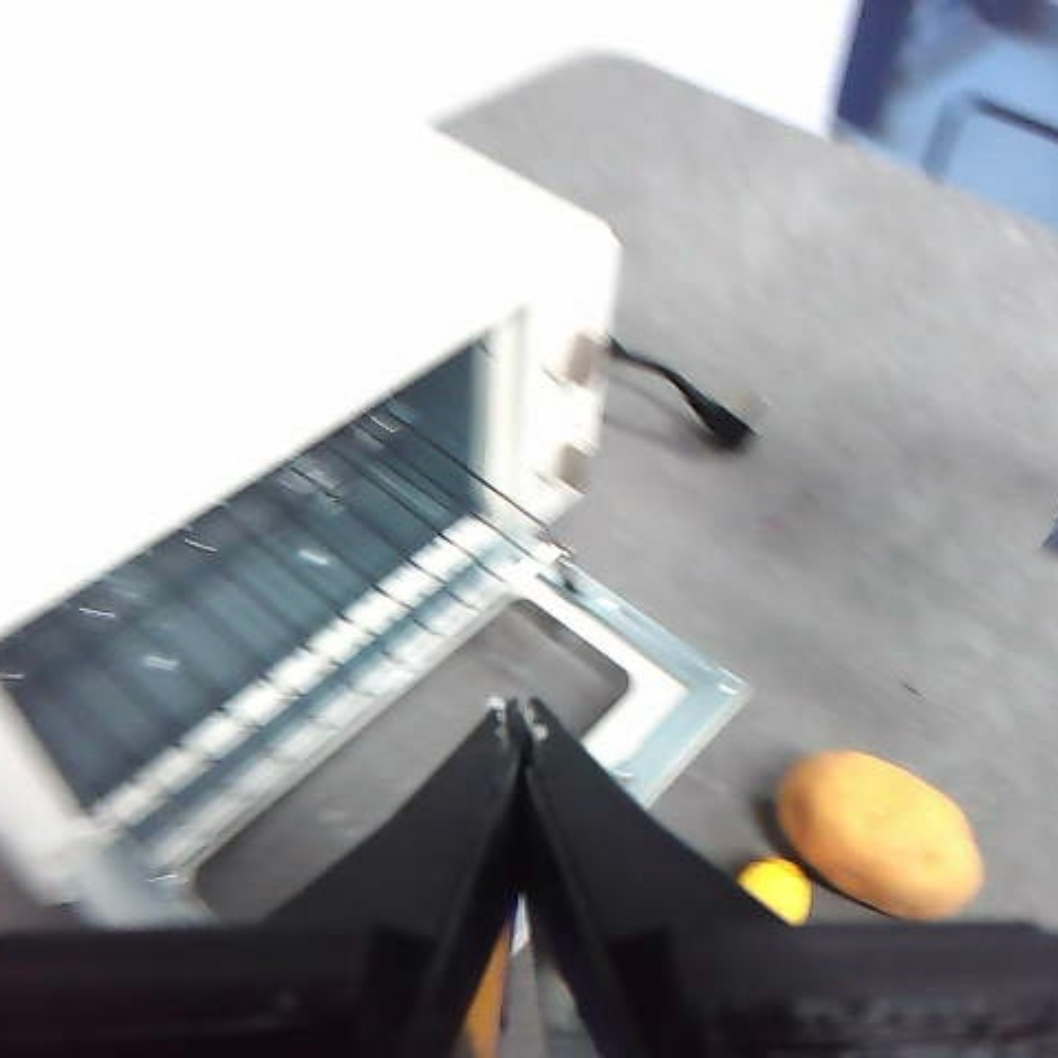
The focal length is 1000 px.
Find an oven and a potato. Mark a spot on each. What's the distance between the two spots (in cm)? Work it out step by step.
Oven: pixel (239, 329), depth ≈ 43.0 cm
Potato: pixel (878, 829), depth ≈ 45.3 cm
Offset in the image plane ≈ 35.8 cm
Depth offset = 45.3 − 43.0 = 2.3 cm
Straight-line distance = √(offset in the image plane² + depth offset²) = √(35.8² + 2.3²) = 35.9 cm
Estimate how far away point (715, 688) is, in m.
0.523
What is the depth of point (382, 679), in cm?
51.4
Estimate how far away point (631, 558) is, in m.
0.628
